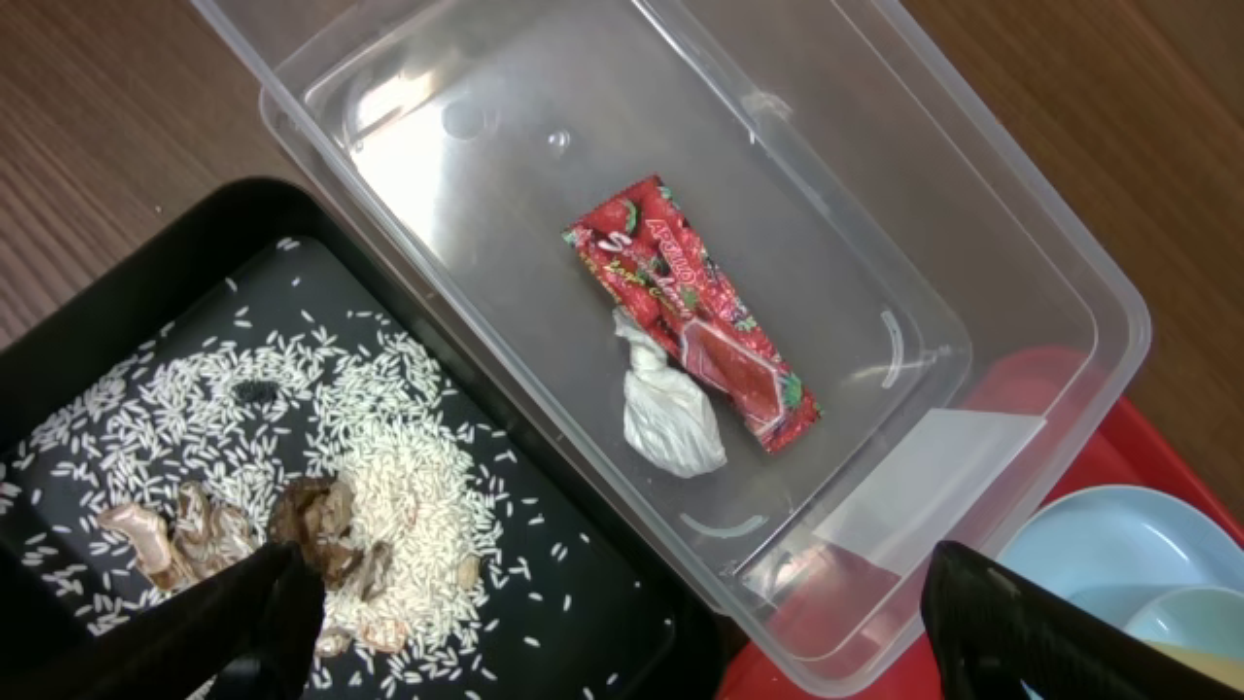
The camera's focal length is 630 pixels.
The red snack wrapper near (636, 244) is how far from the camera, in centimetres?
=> It's roughly 28.2 cm from the lens.
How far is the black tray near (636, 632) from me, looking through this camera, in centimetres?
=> Estimated at 27.9 cm.
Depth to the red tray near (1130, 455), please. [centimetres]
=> Somewhere near 33.6 cm.
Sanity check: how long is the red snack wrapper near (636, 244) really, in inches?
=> 5.4 in end to end.
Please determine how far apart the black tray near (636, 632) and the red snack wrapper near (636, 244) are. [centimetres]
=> Roughly 17.3 cm.
